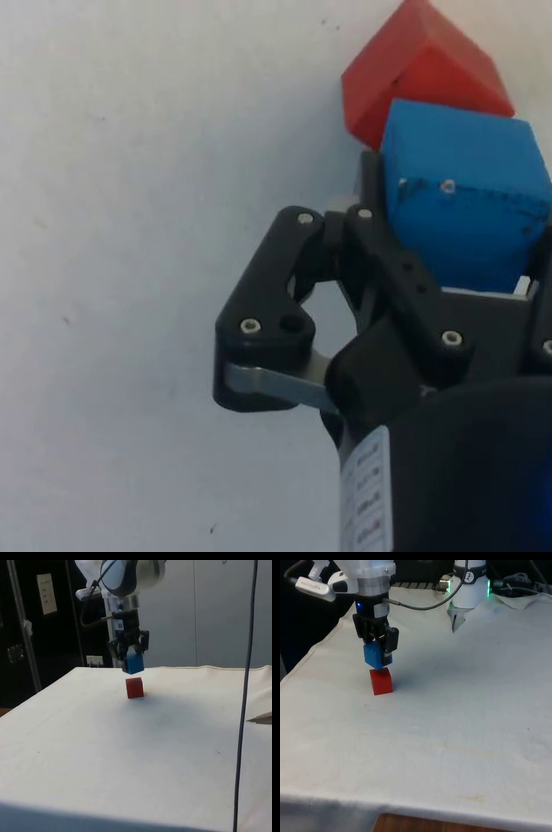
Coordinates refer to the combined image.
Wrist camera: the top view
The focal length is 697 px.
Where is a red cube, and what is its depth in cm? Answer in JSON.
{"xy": [421, 68], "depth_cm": 26.4}
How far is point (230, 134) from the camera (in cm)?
33.6
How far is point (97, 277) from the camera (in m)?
0.390
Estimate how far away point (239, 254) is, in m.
0.385
